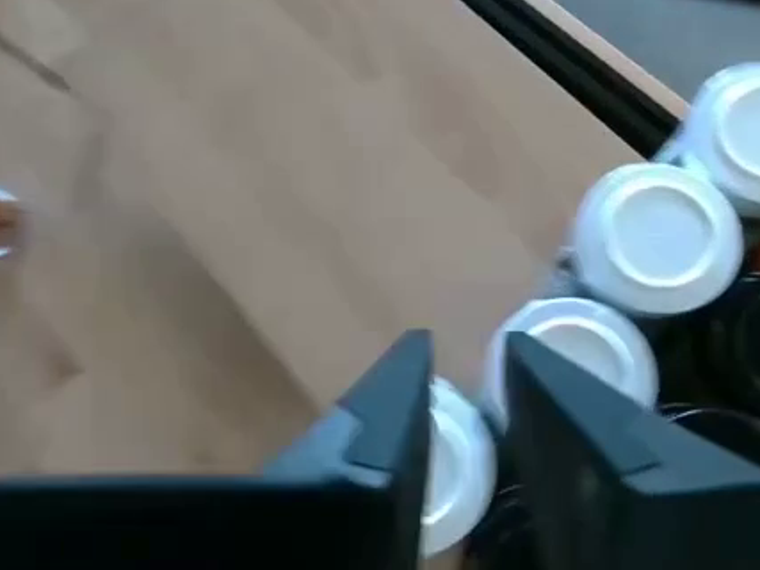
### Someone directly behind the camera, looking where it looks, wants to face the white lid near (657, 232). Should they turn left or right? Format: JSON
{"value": "right"}

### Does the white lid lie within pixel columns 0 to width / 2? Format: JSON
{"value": "no"}

